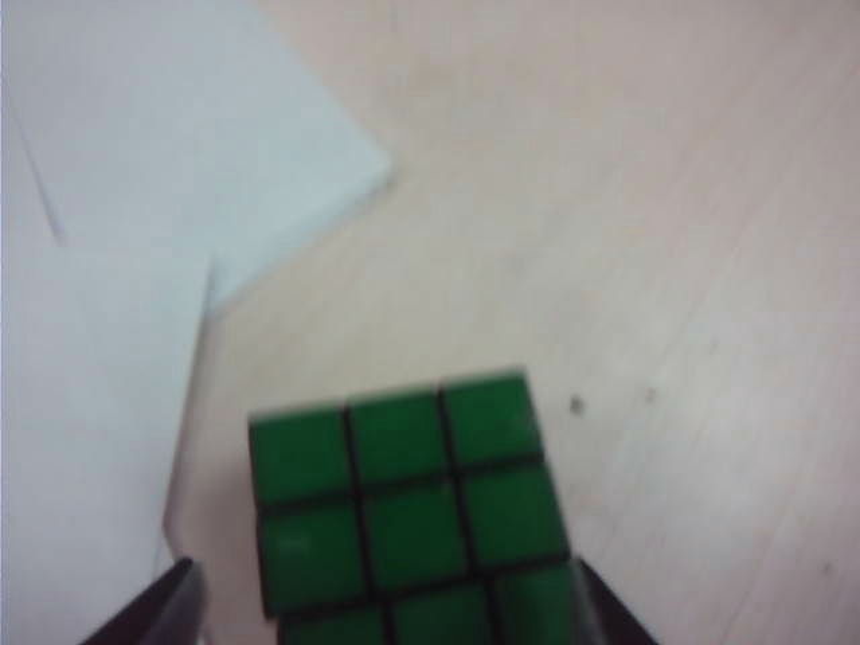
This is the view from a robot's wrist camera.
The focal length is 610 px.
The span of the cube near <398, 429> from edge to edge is 1.7 centimetres.
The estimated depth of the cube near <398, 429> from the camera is 11.9 centimetres.
